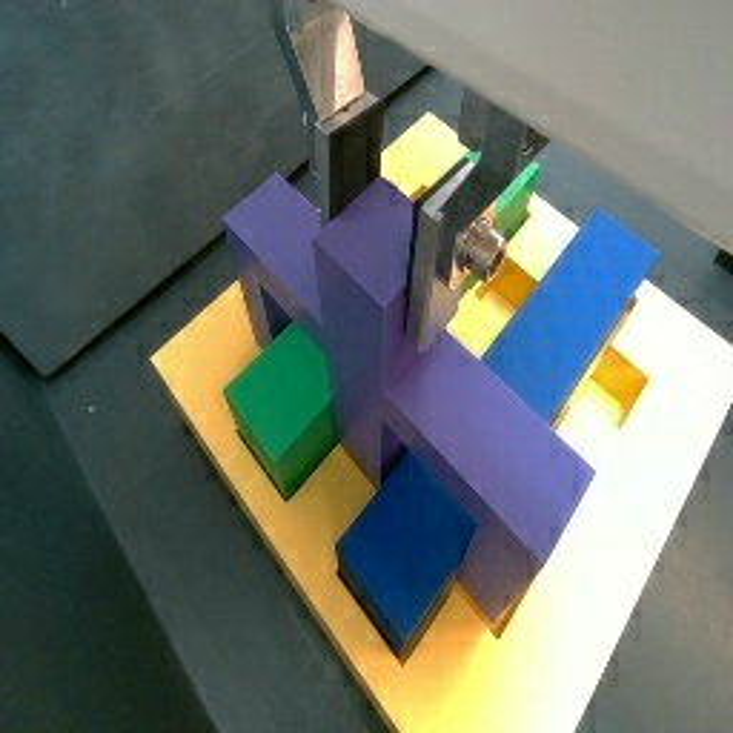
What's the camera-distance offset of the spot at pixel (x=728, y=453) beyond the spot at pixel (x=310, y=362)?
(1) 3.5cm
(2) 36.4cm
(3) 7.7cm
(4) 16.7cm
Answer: (3) 7.7cm
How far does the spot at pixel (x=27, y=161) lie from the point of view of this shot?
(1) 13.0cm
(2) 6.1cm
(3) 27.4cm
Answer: (3) 27.4cm
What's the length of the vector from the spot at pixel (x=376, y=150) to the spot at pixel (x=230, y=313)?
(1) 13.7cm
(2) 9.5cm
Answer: (1) 13.7cm
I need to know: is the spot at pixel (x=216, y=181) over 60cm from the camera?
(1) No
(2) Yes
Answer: (1) No
